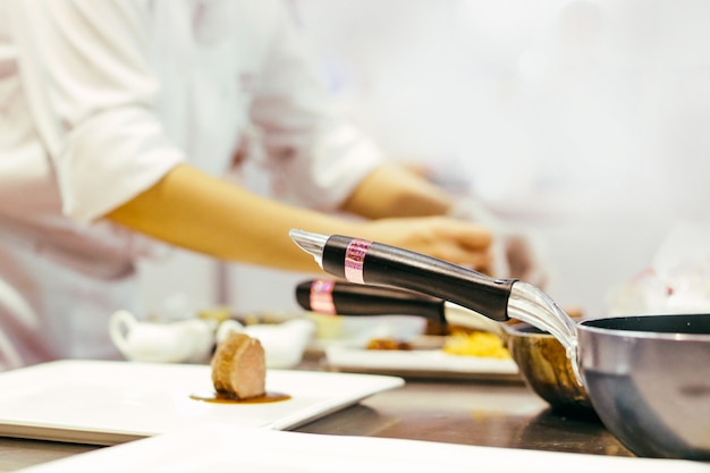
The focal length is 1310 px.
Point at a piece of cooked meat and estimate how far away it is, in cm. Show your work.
Location: (239, 366)
Endpoints: (235, 332), (243, 398)
Size in pixels = √((243 − 235)² + (398 − 332)²) = 66 px
Actual size ≈ 5.3 cm
Distance = focal length × actual size ÷ size in pixels = 1310 × 5.3 ÷ 66 = 105.2 cm
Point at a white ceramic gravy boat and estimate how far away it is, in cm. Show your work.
Location: (162, 339)
Endpoints: (109, 332), (213, 343)
Size in pixels = √((213 − 109)² + (343 − 332)²) = 105 px
Actual size ≈ 10.8 cm
Distance = focal length × actual size ÷ size in pixels = 1310 × 10.8 ÷ 105 = 134.7 cm
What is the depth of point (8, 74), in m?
1.548
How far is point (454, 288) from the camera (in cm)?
88.0
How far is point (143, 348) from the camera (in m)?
1.334
